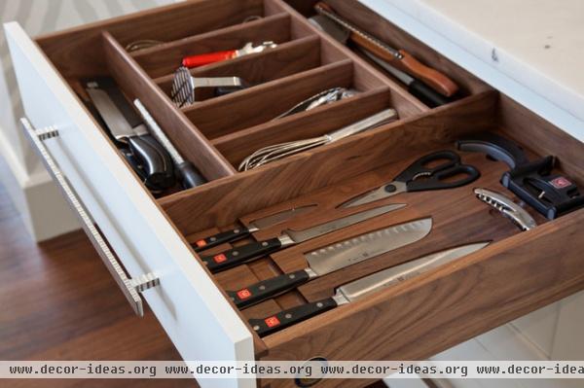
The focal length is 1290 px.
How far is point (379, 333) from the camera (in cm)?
161.1
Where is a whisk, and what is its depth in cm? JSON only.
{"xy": [314, 142], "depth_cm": 193.2}
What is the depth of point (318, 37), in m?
2.119
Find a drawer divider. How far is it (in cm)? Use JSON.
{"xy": [304, 124], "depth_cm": 194.6}
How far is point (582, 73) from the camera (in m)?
1.617
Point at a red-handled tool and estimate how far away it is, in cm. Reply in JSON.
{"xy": [225, 54], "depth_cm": 213.6}
